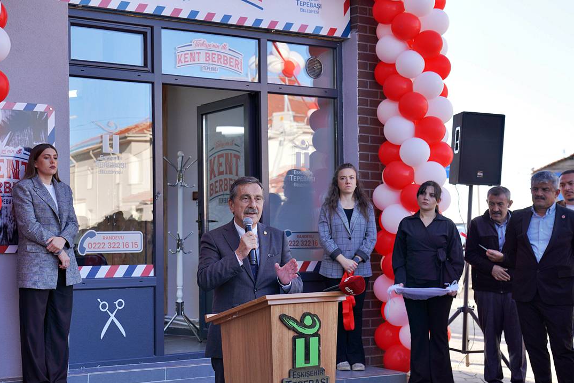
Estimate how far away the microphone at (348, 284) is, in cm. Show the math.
Opposite edges: (323, 291), (367, 281)
Physical size parallel to the image plane ≈ 23.0 cm
Size in pixels = √((367 - 323)² + (291 - 281)²) = 45 px
Focal length ≈ 840 px
Depth = focal length × physical size / size in pixels = 840 × 23.0 / 45 = 429.3 cm
